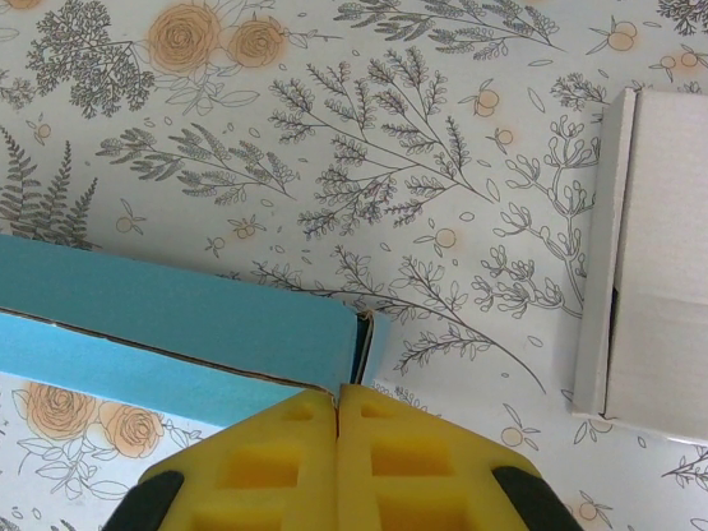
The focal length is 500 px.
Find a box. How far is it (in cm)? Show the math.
Location: (656, 340)
Edge pixels: (653, 430), (681, 93)
Size in pixels = √((681 - 653)² + (430 - 93)²) = 338 px
Actual size ≈ 12.8 cm
Distance = focal length × actual size / size in pixels = 500 × 12.8 / 338 = 18.9 cm
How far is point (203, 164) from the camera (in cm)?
25.2
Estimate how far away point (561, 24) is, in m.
0.24
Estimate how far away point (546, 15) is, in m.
0.24
